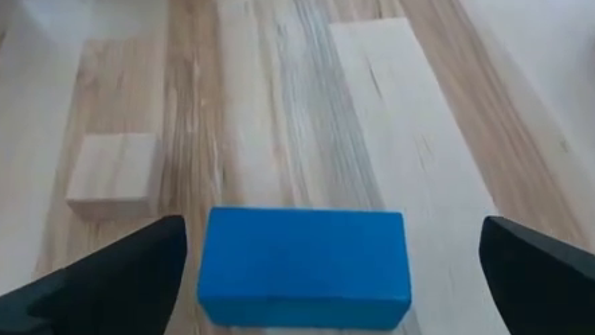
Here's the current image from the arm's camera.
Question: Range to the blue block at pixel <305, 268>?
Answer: 12.4 cm

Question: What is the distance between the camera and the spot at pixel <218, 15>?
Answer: 24.0 cm

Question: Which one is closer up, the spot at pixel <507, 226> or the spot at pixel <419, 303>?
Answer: The spot at pixel <507, 226>

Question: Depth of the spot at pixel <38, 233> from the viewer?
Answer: 16.4 cm

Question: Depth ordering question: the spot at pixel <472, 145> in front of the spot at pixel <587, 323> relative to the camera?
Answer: Nope

